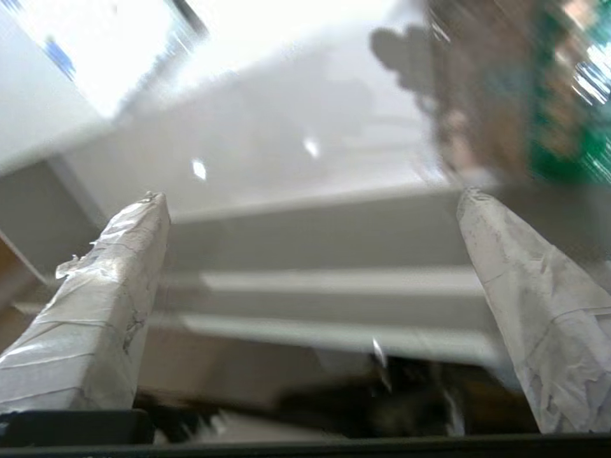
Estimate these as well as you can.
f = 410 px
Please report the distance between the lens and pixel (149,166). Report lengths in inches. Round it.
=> 26 in
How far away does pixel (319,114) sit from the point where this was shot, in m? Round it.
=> 0.47 m
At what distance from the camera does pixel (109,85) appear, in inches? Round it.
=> 10 in
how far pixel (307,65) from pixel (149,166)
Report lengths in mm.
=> 344 mm
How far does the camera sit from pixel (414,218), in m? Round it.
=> 0.46 m
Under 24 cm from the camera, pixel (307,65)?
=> no
